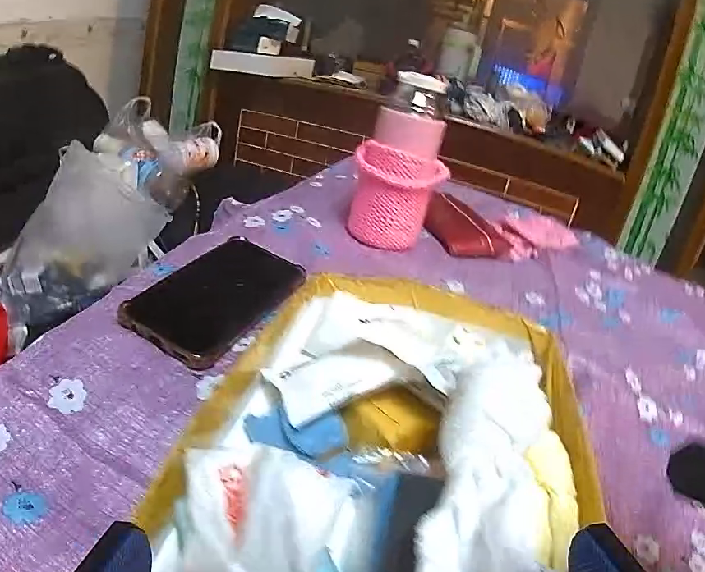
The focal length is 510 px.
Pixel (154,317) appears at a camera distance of 317 millimeters.
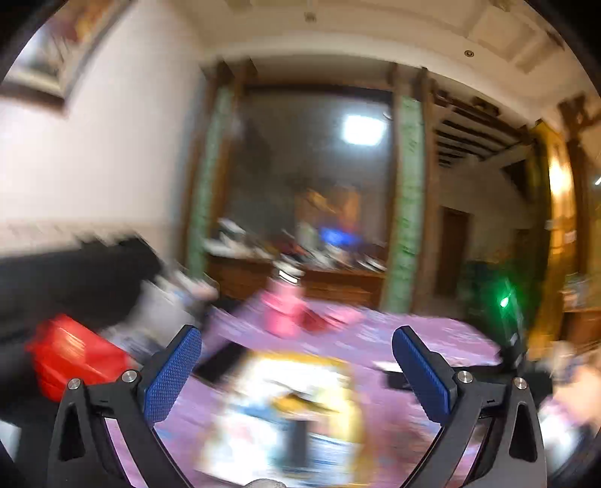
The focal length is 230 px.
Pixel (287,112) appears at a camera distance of 1543 millimeters.
